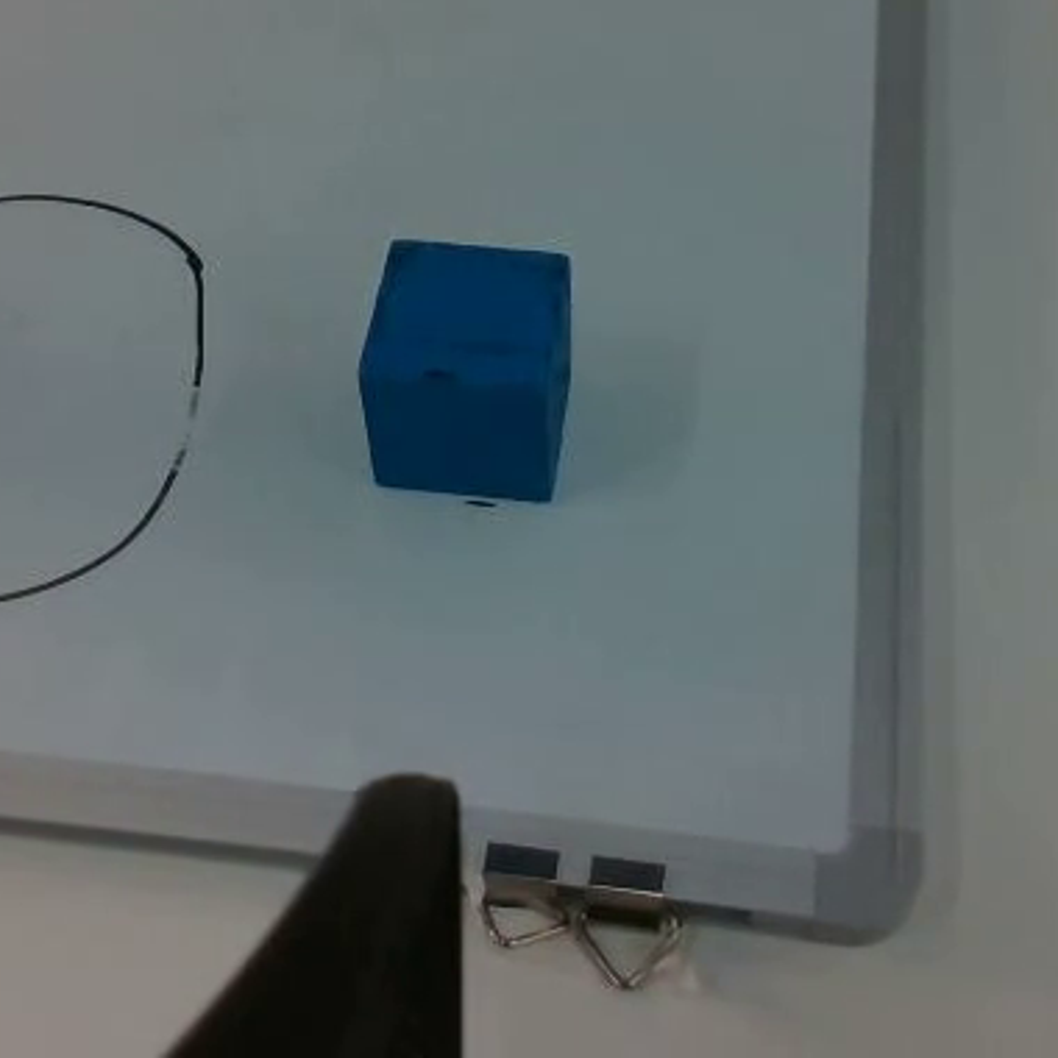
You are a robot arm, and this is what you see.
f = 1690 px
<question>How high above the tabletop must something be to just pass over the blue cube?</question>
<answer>roughly 55 mm</answer>
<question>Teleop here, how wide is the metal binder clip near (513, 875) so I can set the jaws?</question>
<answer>roughly 18 mm</answer>
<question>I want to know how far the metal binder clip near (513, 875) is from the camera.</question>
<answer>roughly 394 mm</answer>
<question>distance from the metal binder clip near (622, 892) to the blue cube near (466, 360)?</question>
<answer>roughly 136 mm</answer>
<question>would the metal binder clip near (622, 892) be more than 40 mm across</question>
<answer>no</answer>
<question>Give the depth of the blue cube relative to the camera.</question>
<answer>roughly 432 mm</answer>
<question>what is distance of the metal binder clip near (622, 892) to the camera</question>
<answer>roughly 390 mm</answer>
